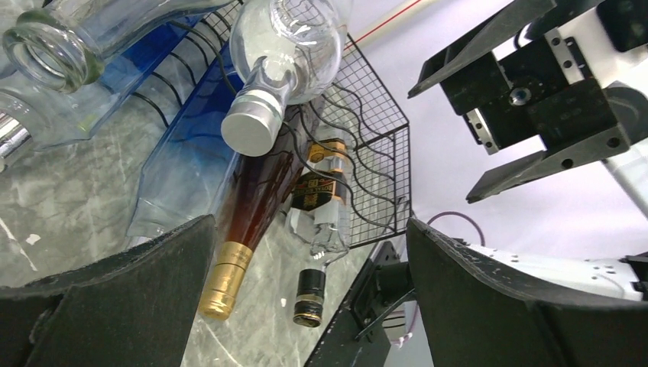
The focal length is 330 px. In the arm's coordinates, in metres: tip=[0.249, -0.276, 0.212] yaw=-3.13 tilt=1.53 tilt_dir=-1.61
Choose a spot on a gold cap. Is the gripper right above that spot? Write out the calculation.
Gold cap: pixel (219, 293)
Going straight down, the gripper lands at: (117, 300)
Error right in the picture ≈ 0.060 m
Error up in the picture ≈ 0.012 m
Picture right, in the arm's axes = (cos(yaw), sin(yaw)) = (cos(-3.13), sin(-3.13)) = (-1.000, -0.012)
Picture up, in the arm's axes = (-sin(yaw), cos(yaw)) = (0.012, -1.000)
Move = error right * picture right + error up * picture up = 0.060 * (-1.000, -0.012) + 0.012 * (0.012, -1.000) = (-0.060, -0.013) m
New position = tip + move = (0.249, -0.276) + (-0.060, -0.013) = (0.189, -0.289) m
Length of the move = sqrt((-0.060)^2 + (-0.013)^2) = 0.061 m
Lined up (within 0.02 m)? 0.061 >= 0.02, so no
